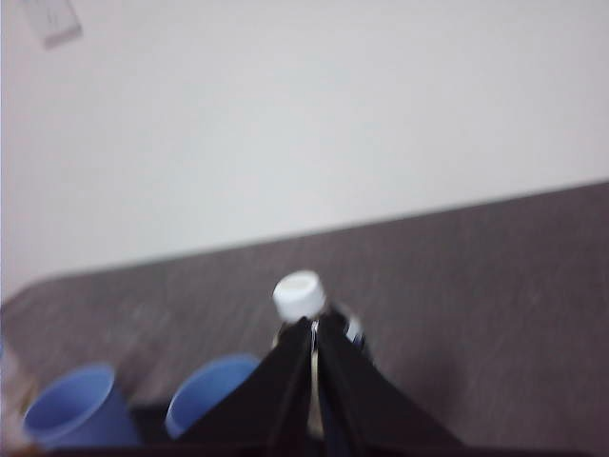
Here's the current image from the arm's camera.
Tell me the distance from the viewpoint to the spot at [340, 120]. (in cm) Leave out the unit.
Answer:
71.0
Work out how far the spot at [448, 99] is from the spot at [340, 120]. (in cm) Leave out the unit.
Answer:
17.2
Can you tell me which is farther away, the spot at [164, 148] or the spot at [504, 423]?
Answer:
spot at [164, 148]
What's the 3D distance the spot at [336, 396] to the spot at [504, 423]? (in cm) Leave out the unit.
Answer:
35.8
